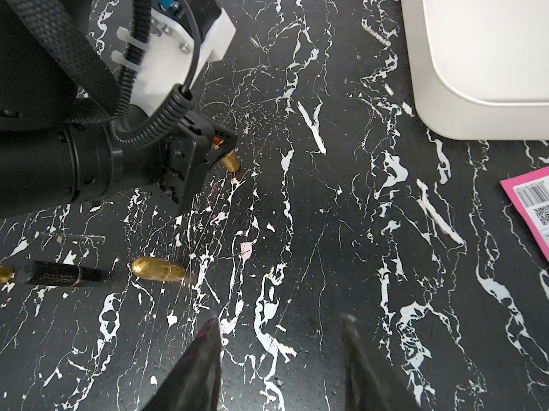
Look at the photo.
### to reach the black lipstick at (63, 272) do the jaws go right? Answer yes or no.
no

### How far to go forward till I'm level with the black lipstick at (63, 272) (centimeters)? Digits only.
12.7

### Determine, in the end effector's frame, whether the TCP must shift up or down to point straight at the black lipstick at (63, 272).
down

